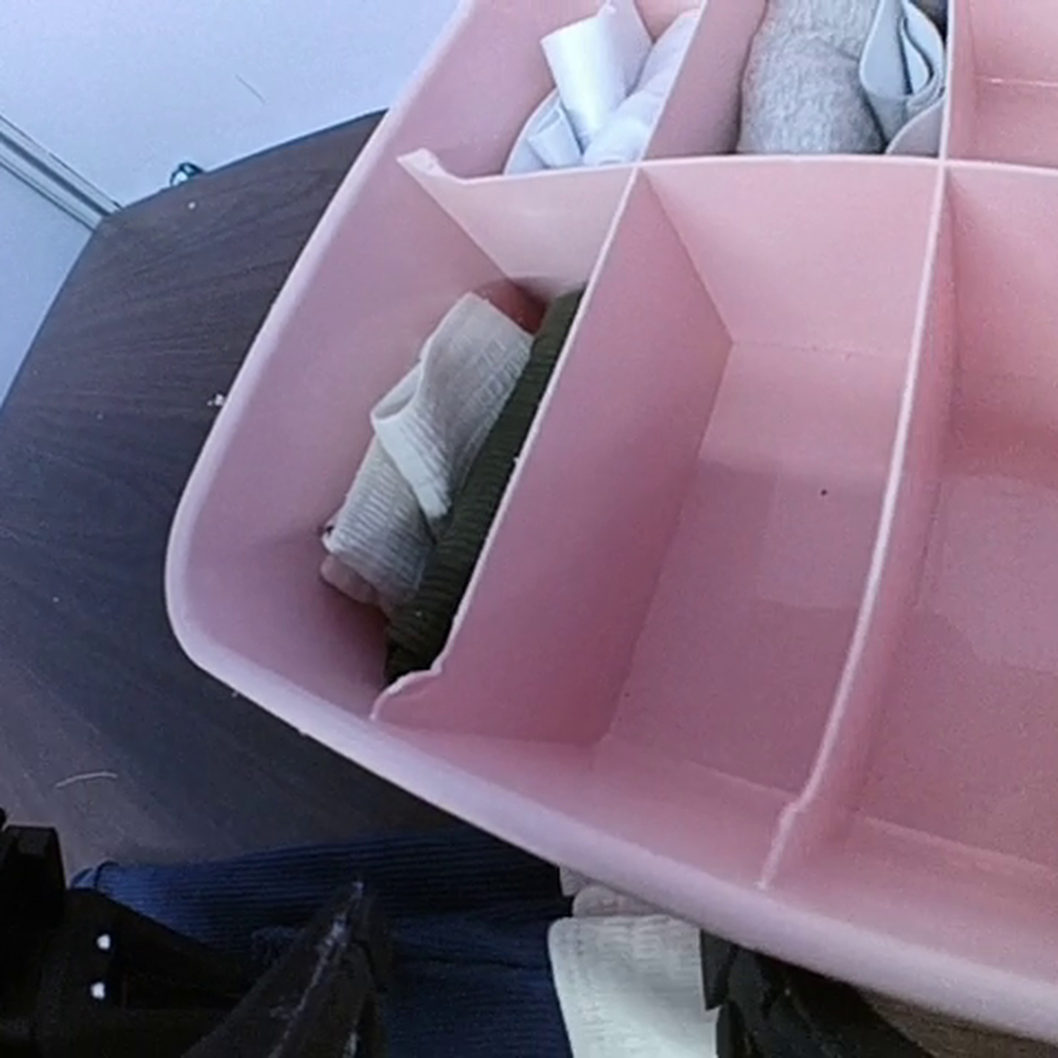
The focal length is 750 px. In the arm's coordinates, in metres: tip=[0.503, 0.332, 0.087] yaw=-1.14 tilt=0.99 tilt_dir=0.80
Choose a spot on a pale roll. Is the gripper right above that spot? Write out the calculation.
Pale roll: at (417, 474)
Spot straight below the gripper: (651, 911)
Gap right in the image ≈ -0.034 m
Gap up in the image ≈ 0.086 m
Image right, in the arm's axes = (cos(yaw), sin(yaw)) = (cos(-1.14), sin(-1.14)) = (0.418, -0.909)
Image up, in the arm's axes = (-sin(yaw), cos(yaw)) = (0.909, 0.418)
Move = gap right * image right + gap up * image up = -0.034 * (0.418, -0.909) + 0.086 * (0.909, 0.418) = (0.064, 0.067) m
New position = tip + move = (0.503, 0.332) + (0.064, 0.067) = (0.567, 0.399) m
Distance to move = sqrt(0.064^2 + 0.067^2) = 0.093 m
Lined up (within 0.02 m)? 0.093 >= 0.02, so no
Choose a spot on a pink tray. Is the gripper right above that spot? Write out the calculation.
Pink tray: at (746, 508)
Spot straight below the gripper: (651, 911)
Gap right in the image ≈ 0.022 m
Gap up in the image ≈ 0.086 m
Image right, in the arm's axes = (cos(yaw), sin(yaw)) = (cos(-1.14), sin(-1.14)) = (0.418, -0.909)
Image up, in the arm's axes = (-sin(yaw), cos(yaw)) = (0.909, 0.418)
Move = gap right * image right + gap up * image up = 0.022 * (0.418, -0.909) + 0.086 * (0.909, 0.418) = (0.087, 0.016) m
New position = tip + move = (0.503, 0.332) + (0.087, 0.016) = (0.590, 0.348) m
Distance to move = sqrt(0.087^2 + 0.016^2) = 0.088 m
Lined up (within 0.02 m)? 0.088 >= 0.02, so no
